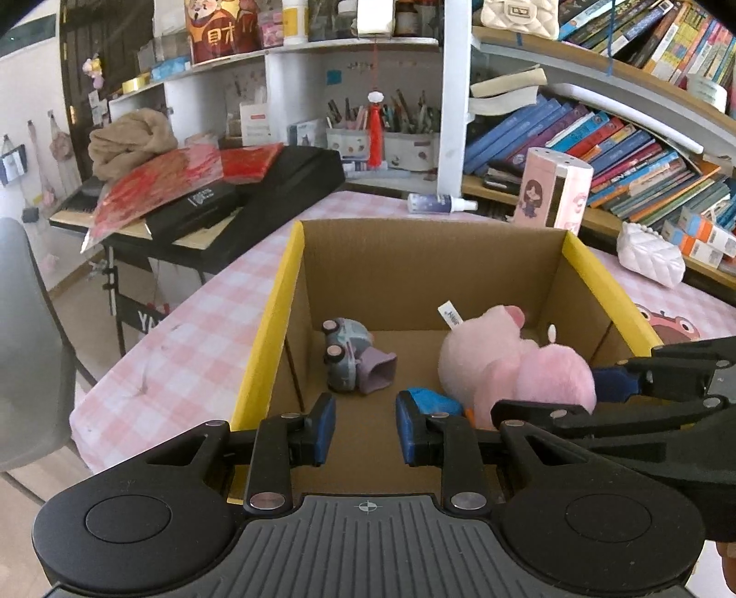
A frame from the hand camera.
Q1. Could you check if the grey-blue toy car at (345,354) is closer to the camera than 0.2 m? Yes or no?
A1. no

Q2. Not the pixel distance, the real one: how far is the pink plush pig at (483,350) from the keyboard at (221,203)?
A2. Measured in 3D, the distance from the pink plush pig at (483,350) to the keyboard at (221,203) is 0.454 m.

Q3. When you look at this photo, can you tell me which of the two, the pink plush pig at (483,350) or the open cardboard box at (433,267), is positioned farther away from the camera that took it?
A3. Ranking the pink plush pig at (483,350) and the open cardboard box at (433,267) by depth, the farther comes out as the open cardboard box.

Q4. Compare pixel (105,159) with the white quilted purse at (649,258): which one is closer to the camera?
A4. In this photo, of pixel (105,159) and the white quilted purse at (649,258), the one closer to the camera is the white quilted purse at (649,258).

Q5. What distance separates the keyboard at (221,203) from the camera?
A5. The z-distance from the camera to the keyboard at (221,203) is 0.484 m.

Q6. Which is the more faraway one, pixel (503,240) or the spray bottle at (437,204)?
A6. From the camera's viewpoint, the farther of pixel (503,240) and the spray bottle at (437,204) is the spray bottle at (437,204).

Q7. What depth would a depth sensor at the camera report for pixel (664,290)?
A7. The camera's distance to pixel (664,290) comes out to 0.401 m.

